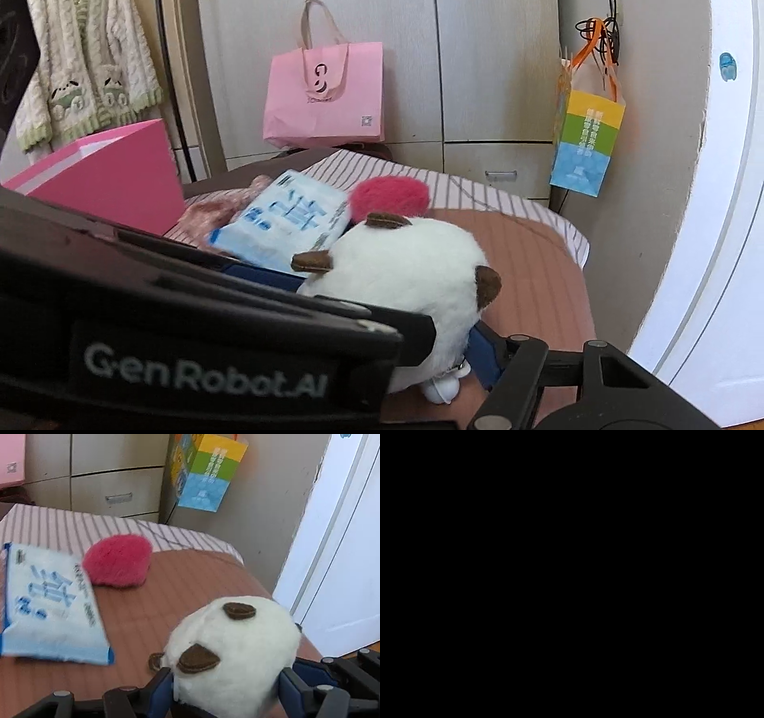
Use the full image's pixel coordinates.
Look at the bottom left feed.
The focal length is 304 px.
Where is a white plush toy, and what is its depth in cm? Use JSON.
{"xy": [232, 662], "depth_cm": 13.5}
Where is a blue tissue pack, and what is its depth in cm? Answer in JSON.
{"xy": [49, 614], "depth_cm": 18.2}
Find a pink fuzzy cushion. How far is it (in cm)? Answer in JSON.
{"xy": [118, 562], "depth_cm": 24.6}
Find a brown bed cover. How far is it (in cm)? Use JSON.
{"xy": [179, 594], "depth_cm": 27.8}
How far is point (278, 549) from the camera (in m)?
0.636
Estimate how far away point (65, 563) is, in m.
0.241
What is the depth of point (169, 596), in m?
0.272
